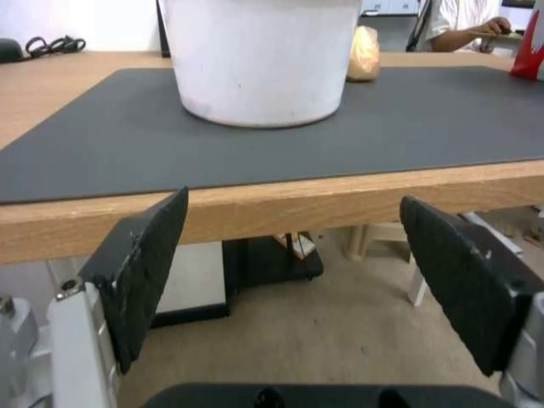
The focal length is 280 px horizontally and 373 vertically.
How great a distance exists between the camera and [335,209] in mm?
210

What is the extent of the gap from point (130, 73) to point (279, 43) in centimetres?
35.7

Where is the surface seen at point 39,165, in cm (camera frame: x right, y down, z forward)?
(-17.7, -2.2, 21.0)

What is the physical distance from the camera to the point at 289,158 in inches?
9.53

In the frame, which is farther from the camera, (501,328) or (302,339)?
(302,339)

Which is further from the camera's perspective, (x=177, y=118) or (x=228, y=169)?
(x=177, y=118)

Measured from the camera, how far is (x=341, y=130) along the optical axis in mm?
301

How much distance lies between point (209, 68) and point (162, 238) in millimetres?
188

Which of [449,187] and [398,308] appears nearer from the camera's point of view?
[449,187]

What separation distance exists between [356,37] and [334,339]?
0.863 m

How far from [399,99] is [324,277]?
0.971 metres

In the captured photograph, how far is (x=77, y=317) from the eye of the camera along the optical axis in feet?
0.225

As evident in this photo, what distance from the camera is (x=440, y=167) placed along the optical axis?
0.812 feet

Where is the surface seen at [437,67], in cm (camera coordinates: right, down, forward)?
(37.7, -23.3, 62.2)

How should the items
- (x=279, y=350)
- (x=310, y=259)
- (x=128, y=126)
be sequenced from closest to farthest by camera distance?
(x=128, y=126), (x=279, y=350), (x=310, y=259)

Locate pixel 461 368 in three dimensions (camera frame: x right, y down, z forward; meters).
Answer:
(0.697, 0.450, 1.002)

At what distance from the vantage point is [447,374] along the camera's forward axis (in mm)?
982

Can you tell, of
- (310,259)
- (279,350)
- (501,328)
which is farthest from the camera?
(310,259)

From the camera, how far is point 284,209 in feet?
0.657

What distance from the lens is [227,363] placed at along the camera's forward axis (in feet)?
3.217

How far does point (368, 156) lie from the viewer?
0.257m

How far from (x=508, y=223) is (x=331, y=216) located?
2.032 m

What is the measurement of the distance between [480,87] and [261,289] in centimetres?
96.3
